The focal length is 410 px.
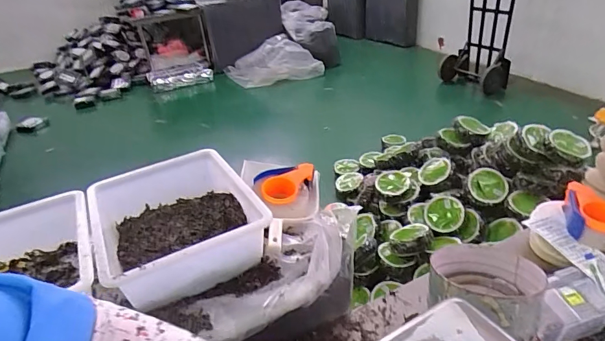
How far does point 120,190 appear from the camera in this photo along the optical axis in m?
0.931

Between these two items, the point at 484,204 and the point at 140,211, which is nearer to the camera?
the point at 140,211

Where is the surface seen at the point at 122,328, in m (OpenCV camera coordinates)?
(-0.139, 0.121, 0.314)

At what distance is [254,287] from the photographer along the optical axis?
712 millimetres

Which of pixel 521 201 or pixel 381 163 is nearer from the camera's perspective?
pixel 521 201

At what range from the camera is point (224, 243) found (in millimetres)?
665

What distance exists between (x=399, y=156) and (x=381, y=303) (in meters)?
1.444

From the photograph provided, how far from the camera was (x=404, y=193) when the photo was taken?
1976 mm

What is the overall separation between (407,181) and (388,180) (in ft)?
0.277

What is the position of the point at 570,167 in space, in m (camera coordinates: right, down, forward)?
(1.053, -0.011, 1.603)

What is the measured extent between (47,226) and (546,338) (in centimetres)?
100.4

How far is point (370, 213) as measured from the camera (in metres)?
1.920

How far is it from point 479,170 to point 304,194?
1.159 metres

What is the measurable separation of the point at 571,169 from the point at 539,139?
0.193m

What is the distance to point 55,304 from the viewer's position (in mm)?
296

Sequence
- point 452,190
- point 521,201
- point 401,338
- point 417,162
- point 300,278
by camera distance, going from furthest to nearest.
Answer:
point 417,162
point 452,190
point 521,201
point 300,278
point 401,338

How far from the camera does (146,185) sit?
937 millimetres

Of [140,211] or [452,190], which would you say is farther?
[452,190]

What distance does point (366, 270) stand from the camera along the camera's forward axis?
1.711 metres

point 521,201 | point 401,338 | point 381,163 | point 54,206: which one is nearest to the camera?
point 401,338

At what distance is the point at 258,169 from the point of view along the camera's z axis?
97.1 centimetres

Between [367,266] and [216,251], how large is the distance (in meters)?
1.151

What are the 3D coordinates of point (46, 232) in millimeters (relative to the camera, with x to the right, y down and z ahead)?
(-532, 128, 846)
